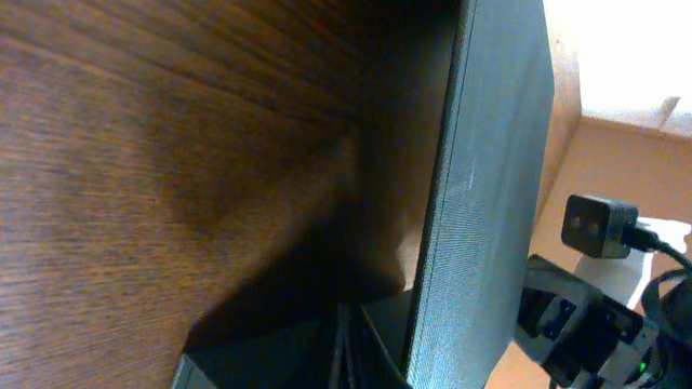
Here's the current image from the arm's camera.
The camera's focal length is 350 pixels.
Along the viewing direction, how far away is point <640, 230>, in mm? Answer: ~240 millimeters
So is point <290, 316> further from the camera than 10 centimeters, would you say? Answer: Yes
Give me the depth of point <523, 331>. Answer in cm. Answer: ~25.3 centimeters
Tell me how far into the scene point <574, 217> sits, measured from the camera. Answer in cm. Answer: ~27.5 centimeters
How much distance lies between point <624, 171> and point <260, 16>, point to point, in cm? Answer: ~96.8 centimeters
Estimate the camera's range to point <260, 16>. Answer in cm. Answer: ~11.2 centimeters
